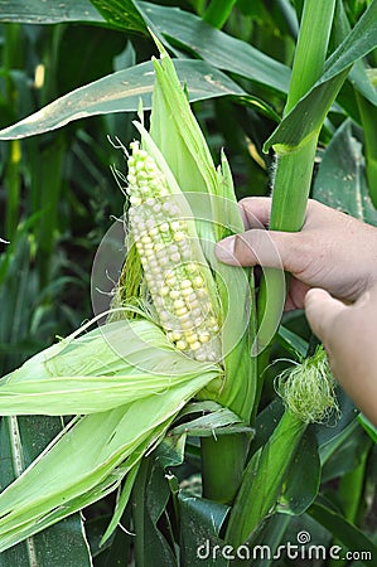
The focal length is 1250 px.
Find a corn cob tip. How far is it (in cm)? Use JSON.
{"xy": [170, 260], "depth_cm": 84.6}
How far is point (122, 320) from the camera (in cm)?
87.1
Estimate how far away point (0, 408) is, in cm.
82.2
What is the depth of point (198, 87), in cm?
102.5
